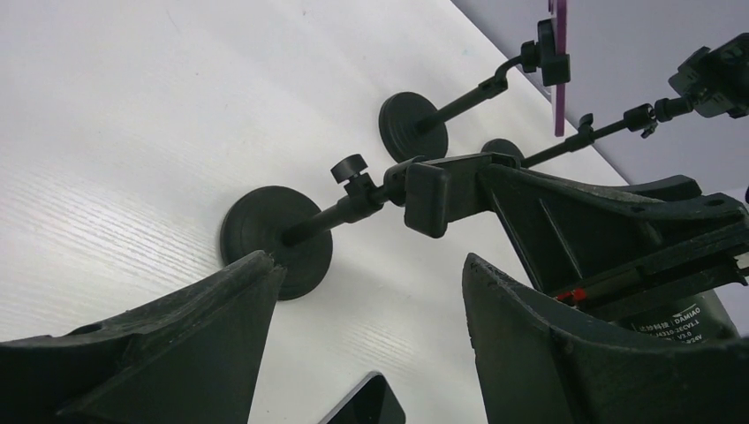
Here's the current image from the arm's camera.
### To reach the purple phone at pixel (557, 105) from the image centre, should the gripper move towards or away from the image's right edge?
Towards.

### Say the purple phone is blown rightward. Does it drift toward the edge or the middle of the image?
The edge.

